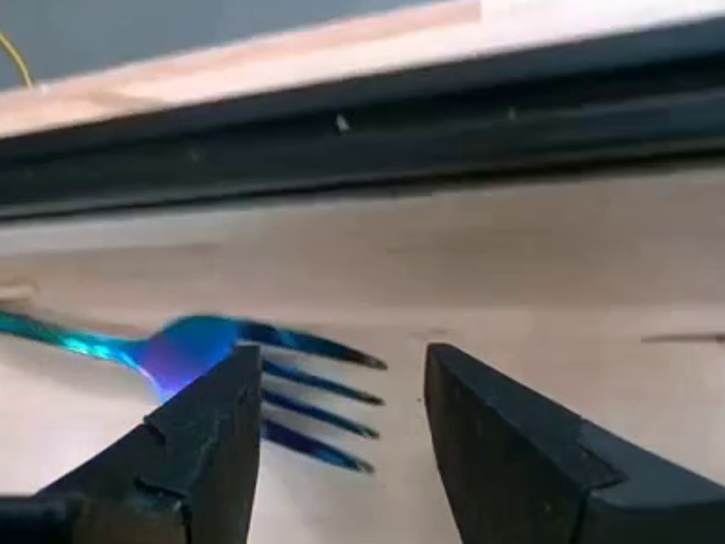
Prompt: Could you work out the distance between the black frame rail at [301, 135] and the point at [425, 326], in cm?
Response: 4.6 centimeters

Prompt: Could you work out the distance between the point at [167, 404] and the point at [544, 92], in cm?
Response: 8.0 centimeters

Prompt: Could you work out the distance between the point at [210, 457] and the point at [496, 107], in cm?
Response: 7.8 centimeters

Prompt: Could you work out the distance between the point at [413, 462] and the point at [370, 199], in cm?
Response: 5.5 centimeters

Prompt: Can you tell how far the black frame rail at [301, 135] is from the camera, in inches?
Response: 4.8 inches

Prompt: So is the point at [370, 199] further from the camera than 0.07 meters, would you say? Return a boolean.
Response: true

